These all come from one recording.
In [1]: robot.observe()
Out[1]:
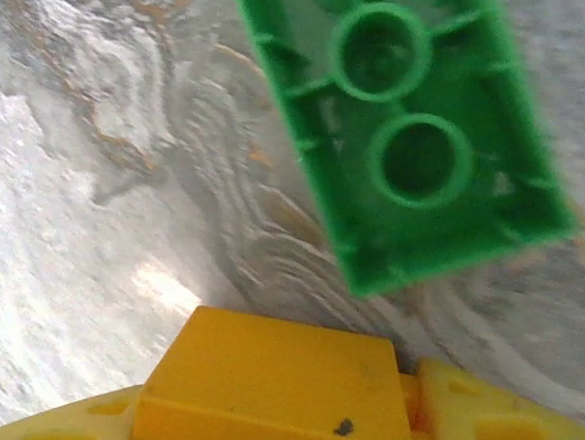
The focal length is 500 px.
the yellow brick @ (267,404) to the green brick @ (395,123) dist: 4.4cm
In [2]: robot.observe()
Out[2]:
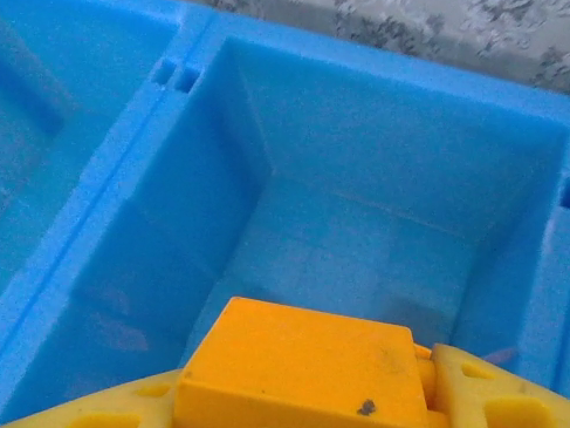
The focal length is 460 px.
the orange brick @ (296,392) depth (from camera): 6.4cm
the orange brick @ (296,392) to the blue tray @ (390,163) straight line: 16.6cm
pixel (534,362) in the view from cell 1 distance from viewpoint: 9.3cm
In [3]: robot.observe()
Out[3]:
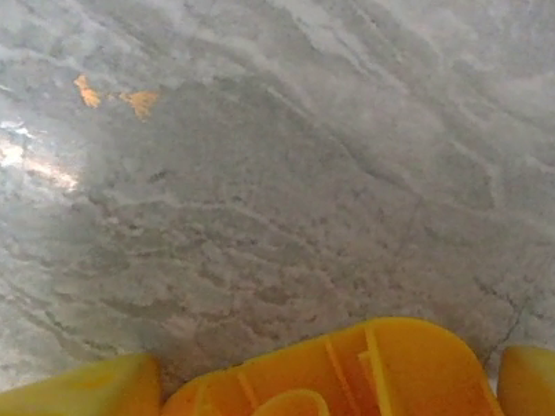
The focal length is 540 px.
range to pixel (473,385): 8.6cm
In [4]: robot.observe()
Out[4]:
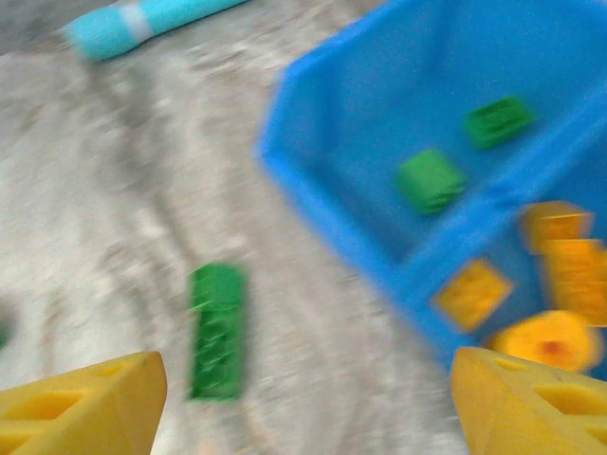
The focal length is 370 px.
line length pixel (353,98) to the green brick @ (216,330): 21.3cm
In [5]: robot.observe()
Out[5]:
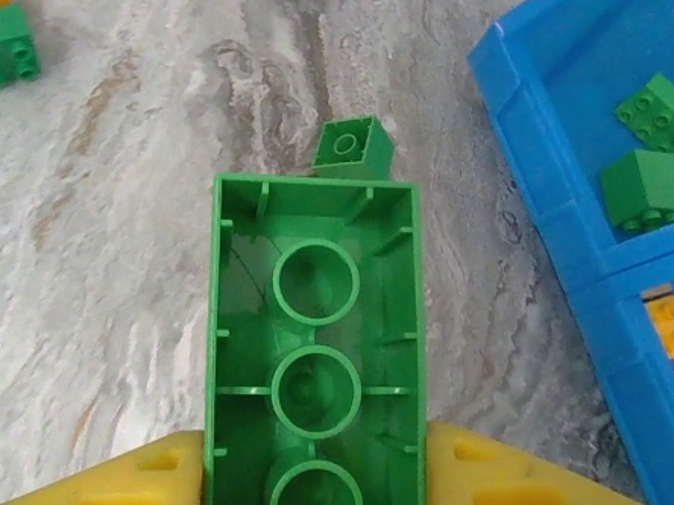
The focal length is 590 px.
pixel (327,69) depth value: 35.6cm
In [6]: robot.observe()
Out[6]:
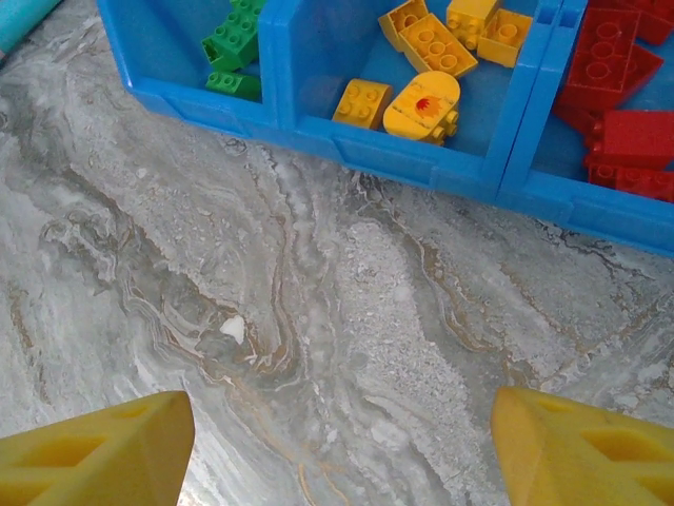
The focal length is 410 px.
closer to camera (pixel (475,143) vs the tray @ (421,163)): the tray @ (421,163)
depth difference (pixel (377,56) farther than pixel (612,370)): 10.8cm
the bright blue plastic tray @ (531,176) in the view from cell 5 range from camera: 32.9cm
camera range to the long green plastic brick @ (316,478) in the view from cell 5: 9.0cm
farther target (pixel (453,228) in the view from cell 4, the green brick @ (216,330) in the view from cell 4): the green brick @ (216,330) in the view from cell 4
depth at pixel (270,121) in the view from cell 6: 28.8cm
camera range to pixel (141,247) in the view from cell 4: 31.7cm
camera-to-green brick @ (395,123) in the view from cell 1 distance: 7.0cm
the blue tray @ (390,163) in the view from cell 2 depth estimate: 21.5cm
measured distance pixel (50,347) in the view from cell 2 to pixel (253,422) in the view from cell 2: 11.0cm
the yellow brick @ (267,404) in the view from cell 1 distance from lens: 7.3cm
